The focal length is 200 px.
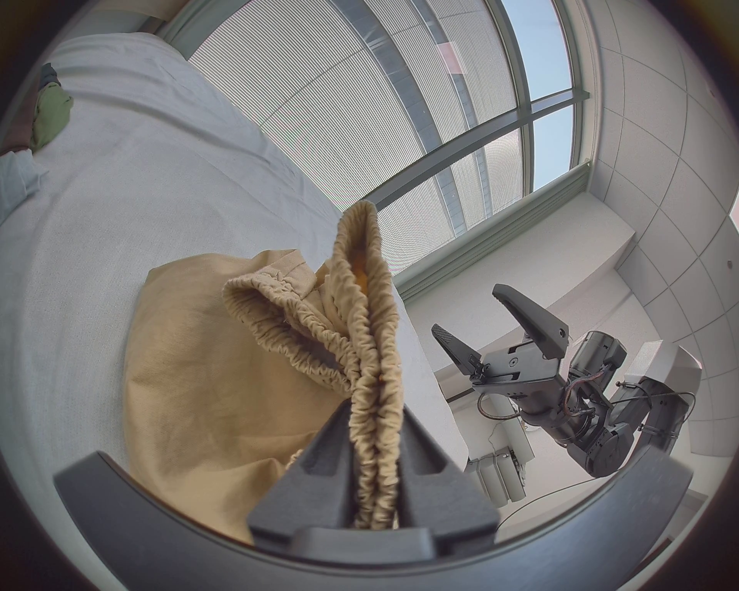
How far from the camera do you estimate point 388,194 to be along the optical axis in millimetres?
1222

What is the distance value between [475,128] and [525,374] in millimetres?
1637

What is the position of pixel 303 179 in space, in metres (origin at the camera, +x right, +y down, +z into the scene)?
(-0.297, -0.537, 0.810)

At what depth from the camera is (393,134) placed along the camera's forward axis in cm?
98.7

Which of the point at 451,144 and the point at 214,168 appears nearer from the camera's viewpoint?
the point at 214,168

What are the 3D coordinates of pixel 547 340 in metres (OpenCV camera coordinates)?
(0.131, 0.032, 0.113)

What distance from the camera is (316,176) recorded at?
1069 mm

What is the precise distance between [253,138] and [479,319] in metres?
1.91

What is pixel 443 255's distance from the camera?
164.3cm

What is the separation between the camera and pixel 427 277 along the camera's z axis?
1.80m

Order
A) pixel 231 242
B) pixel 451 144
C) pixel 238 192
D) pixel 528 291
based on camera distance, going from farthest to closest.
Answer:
1. pixel 528 291
2. pixel 451 144
3. pixel 238 192
4. pixel 231 242

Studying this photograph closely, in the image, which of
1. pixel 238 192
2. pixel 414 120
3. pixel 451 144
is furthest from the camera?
pixel 451 144

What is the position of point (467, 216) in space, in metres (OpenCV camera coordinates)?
(0.841, -0.682, 1.513)

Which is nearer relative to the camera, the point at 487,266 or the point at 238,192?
the point at 238,192

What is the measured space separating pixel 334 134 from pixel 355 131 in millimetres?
124

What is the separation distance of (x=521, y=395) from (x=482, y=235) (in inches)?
70.53

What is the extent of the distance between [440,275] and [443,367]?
2.730 feet

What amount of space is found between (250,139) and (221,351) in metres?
0.73

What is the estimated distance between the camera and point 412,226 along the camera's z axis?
1.47 meters

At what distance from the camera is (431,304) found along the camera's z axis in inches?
72.72

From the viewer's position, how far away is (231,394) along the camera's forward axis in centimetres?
14.2

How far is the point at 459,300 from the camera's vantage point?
68.60 inches

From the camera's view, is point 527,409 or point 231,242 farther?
point 231,242
